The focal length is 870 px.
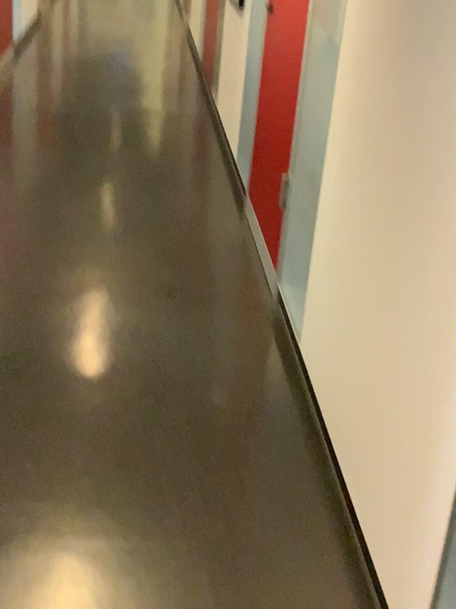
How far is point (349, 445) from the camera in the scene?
211cm

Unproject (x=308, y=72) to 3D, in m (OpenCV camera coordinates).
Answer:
(0.27, -0.78, 2.88)

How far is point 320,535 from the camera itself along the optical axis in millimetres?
2162

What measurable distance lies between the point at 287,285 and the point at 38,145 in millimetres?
2340

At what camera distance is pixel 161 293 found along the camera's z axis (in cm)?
330

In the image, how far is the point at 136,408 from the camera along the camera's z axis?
2.60 meters

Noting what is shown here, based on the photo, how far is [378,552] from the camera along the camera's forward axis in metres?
1.91

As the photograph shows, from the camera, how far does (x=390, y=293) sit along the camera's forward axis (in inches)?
74.2

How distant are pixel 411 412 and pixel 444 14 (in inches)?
30.4

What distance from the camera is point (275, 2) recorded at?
11.4 feet

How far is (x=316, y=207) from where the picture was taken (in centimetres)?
264

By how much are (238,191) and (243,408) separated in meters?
1.75

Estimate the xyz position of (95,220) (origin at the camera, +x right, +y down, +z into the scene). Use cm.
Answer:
(-59, -38, 390)

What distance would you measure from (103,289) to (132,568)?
144 cm

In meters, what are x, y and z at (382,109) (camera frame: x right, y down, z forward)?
(0.36, -0.45, 1.98)

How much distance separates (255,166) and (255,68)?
48 cm

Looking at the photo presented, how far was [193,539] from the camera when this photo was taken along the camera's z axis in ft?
6.97
